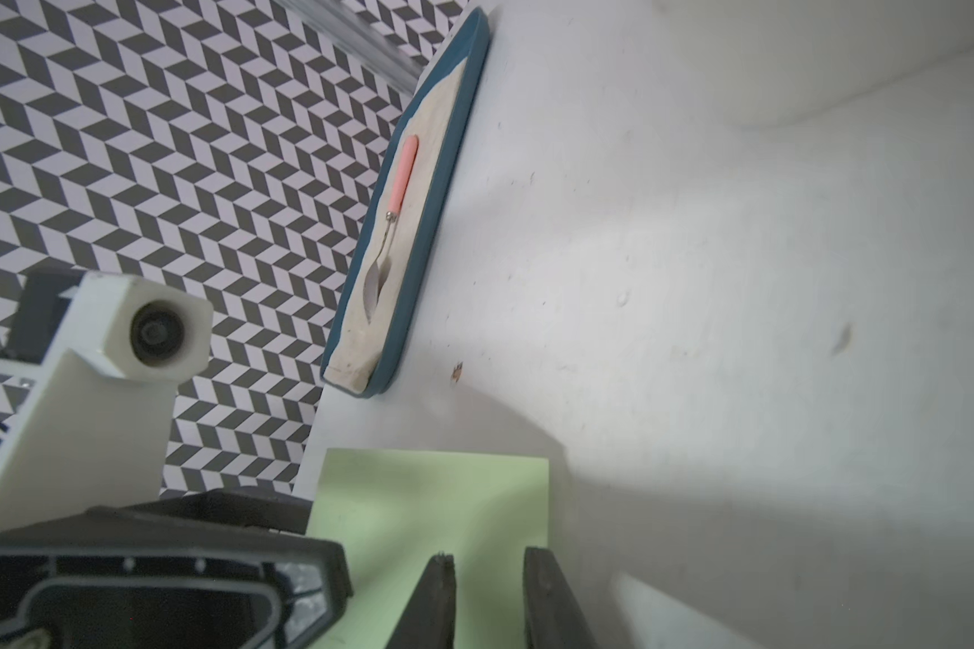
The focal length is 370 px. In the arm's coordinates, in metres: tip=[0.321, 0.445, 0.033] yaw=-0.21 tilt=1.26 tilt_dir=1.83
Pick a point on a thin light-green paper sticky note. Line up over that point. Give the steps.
Thin light-green paper sticky note: at (424, 493)
Going straight down, the gripper lands at: (538, 566)
Offset right in the picture ≈ -0.021 m
Offset up in the picture ≈ 0.019 m
Picture right, in the arm's axes = (cos(yaw), sin(yaw)) = (cos(-0.21), sin(-0.21)) = (0.978, -0.208)
Picture up, in the arm's axes = (-sin(yaw), cos(yaw)) = (0.208, 0.978)
Move = offset right · picture right + offset up · picture up = -0.021 · (0.978, -0.208) + 0.019 · (0.208, 0.978) = (-0.017, 0.023) m
Target = tip + move = (0.321, 0.445) + (-0.017, 0.023) = (0.304, 0.468) m
Length of the move = √((-0.017)² + 0.023²) = 0.029 m
Already lined up (within 0.02 m)? 0.029 ≥ 0.02, so no
